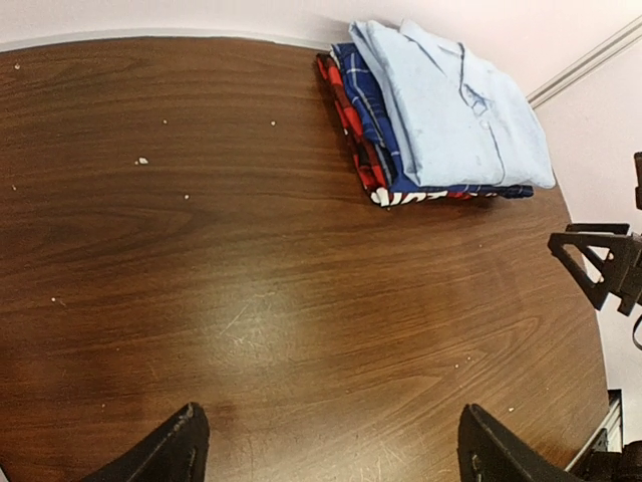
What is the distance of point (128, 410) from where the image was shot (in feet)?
0.676

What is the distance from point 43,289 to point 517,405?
1.761 ft

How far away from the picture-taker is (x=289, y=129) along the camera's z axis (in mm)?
339

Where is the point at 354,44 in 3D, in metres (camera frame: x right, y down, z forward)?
(0.030, -0.248, 0.354)

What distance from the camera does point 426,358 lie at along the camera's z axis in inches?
13.03

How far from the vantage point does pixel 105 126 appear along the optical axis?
255mm

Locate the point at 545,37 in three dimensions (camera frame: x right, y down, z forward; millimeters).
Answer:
(402, -397, 453)

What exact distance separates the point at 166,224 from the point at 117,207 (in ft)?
0.152

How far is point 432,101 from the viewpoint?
0.310 meters

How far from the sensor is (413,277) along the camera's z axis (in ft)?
1.158

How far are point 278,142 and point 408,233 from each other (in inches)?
6.74

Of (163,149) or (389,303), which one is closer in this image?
(163,149)

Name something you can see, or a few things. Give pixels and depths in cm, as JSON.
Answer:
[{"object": "blue plaid shirt", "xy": [366, 85], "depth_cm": 33.9}]

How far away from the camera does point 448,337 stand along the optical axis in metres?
0.350

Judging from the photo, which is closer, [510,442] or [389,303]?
[510,442]

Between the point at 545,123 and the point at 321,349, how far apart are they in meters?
0.739

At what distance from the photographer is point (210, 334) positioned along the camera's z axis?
9.88 inches
